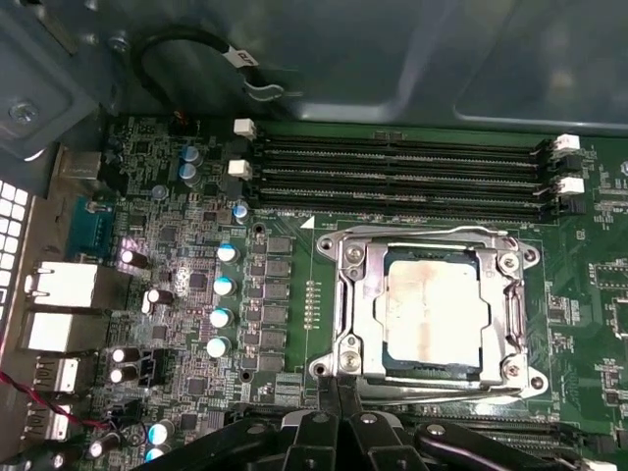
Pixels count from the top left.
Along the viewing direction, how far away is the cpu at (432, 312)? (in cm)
The camera is 16.7 cm from the cpu at (432, 312).
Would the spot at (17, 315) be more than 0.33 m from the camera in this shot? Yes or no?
No
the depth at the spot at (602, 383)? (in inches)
Around 6.6 in.
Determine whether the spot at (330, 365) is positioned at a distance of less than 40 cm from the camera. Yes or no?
Yes
